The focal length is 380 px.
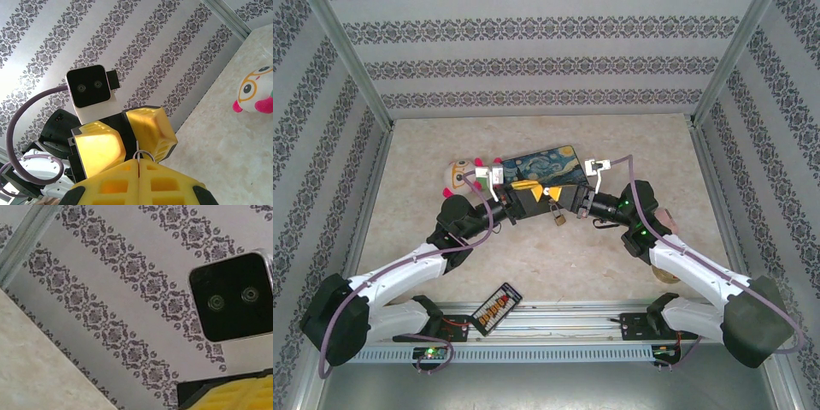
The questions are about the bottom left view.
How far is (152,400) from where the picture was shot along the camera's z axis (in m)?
0.767

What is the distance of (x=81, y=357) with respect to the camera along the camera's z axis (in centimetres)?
82.9

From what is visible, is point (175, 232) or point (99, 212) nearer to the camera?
point (175, 232)

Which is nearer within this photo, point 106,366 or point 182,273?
point 182,273

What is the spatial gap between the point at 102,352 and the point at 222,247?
1.082ft

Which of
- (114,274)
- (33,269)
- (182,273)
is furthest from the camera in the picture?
(33,269)

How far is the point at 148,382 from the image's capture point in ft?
2.526

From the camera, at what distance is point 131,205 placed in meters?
0.783

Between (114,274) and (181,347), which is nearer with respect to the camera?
(181,347)

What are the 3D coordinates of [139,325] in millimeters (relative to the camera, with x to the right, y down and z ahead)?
(8, 37, 778)

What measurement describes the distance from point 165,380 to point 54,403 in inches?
9.38

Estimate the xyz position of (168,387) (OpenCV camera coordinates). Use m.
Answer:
(0.065, 0.160, 0.754)

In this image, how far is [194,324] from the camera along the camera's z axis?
28.84 inches

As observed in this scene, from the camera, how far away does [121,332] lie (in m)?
0.793

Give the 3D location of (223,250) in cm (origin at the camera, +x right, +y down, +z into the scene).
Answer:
(16.5, -10.8, 70.7)

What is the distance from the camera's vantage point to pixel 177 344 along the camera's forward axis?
74.6 centimetres

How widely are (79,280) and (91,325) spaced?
0.101 metres

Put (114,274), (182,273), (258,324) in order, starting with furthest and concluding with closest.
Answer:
(114,274), (182,273), (258,324)

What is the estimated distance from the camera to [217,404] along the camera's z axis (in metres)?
0.139

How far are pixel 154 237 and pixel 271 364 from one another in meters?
0.593

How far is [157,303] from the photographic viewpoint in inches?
30.03

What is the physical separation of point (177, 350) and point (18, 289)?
398 millimetres

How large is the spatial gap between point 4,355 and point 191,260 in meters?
0.376
